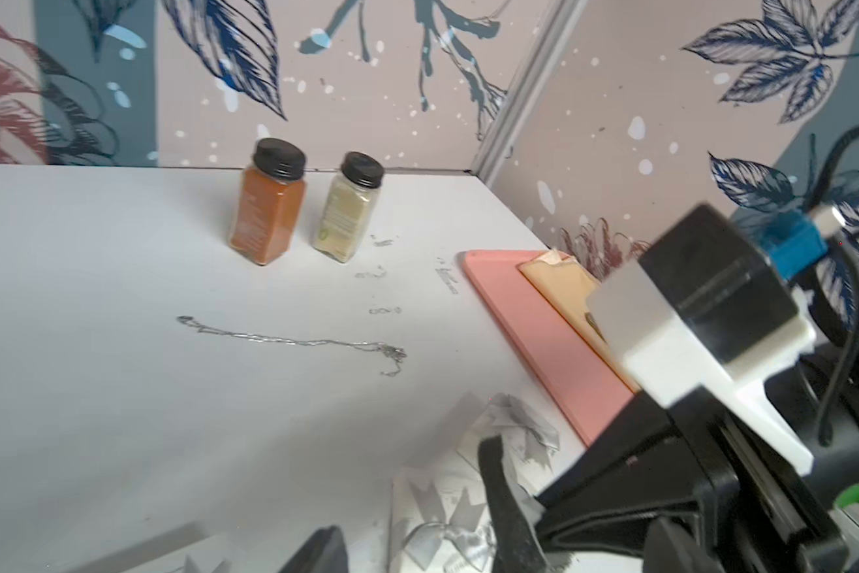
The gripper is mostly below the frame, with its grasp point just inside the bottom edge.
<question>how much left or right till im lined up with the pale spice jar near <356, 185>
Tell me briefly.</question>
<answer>Roughly 13.9cm left.</answer>
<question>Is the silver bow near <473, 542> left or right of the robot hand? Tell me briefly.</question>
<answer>Left, as far as I can tell.</answer>
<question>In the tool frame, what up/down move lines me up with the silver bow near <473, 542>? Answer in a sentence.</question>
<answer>It's 20.2cm down.</answer>
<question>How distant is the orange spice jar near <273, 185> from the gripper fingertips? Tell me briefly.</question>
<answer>37.6cm, roughly.</answer>
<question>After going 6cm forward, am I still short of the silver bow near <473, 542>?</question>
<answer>yes</answer>
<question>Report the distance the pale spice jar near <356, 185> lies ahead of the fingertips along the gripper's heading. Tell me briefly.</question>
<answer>The pale spice jar near <356, 185>: 38.0cm.</answer>
